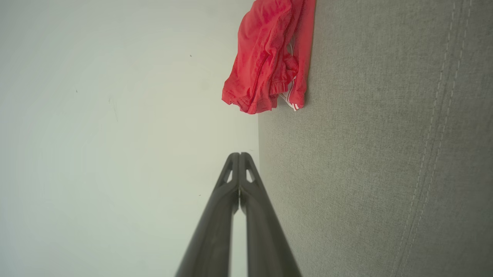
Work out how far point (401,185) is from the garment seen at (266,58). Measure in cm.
18.7
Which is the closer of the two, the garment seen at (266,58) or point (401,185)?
point (401,185)
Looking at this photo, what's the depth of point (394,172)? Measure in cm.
16.1
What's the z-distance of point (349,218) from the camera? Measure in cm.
20.5
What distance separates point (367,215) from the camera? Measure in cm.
18.6
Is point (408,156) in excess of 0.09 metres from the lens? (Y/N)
Y
